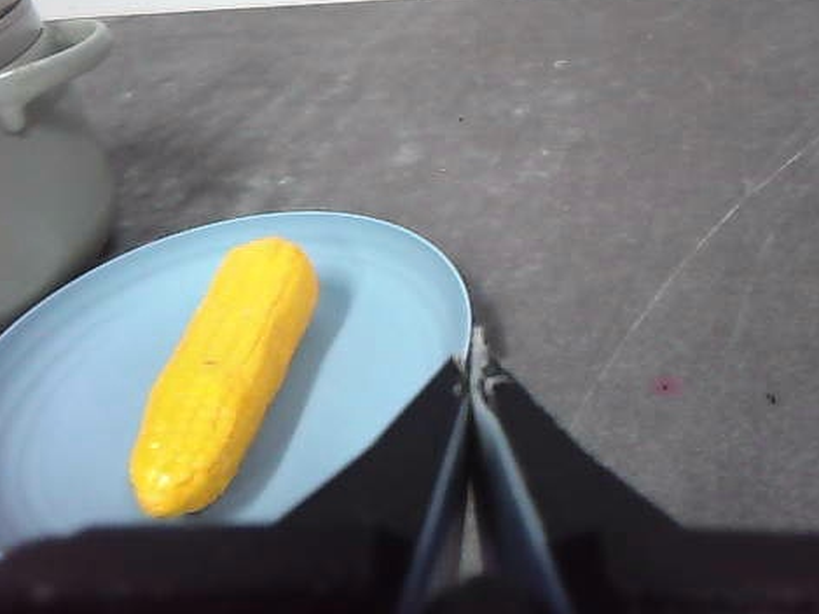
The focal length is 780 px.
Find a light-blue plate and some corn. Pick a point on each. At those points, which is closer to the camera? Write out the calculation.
Light-blue plate: pixel (37, 429), depth ~ 30.6 cm
Corn: pixel (217, 386), depth ~ 27.0 cm
Comparison: 27.0 < 30.6
Closer: corn
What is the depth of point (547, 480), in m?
0.088
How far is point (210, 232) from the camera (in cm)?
38.8
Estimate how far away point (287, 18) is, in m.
0.776
